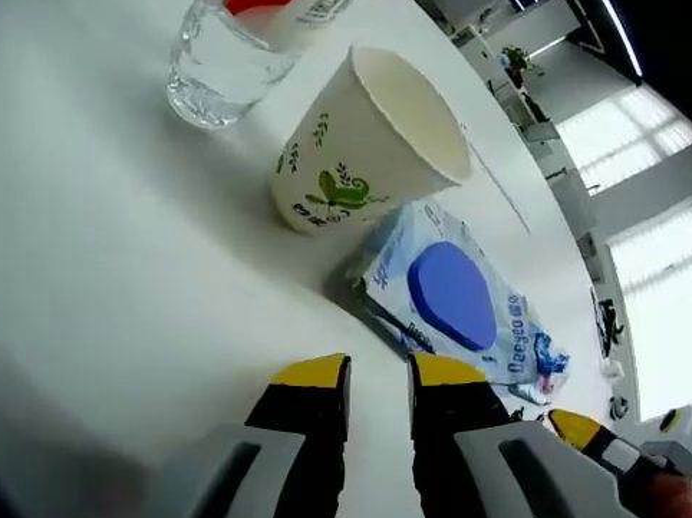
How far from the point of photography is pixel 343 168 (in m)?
0.11

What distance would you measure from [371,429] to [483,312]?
0.456 ft

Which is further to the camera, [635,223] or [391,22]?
[635,223]

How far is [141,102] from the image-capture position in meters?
0.11

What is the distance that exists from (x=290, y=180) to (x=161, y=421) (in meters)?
0.11

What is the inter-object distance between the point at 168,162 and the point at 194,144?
0.058ft

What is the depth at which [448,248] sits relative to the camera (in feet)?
0.72

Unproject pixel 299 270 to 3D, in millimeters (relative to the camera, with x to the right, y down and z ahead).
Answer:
(-23, 6, 148)

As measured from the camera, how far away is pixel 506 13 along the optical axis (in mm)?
3683

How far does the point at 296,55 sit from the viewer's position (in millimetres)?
105

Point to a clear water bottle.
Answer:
(249, 3)

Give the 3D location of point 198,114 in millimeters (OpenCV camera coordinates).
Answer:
(-72, -65, 120)

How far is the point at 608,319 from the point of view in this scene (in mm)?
1156

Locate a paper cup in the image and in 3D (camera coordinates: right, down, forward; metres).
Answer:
(363, 139), at (0.005, -0.039, 0.094)

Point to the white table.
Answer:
(69, 254)

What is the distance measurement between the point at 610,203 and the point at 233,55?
11.561 feet

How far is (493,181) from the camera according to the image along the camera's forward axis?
410mm

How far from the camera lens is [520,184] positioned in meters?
0.55

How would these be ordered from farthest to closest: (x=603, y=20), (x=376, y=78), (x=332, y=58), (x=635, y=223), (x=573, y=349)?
1. (x=603, y=20)
2. (x=635, y=223)
3. (x=573, y=349)
4. (x=332, y=58)
5. (x=376, y=78)

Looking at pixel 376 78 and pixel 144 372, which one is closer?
pixel 144 372
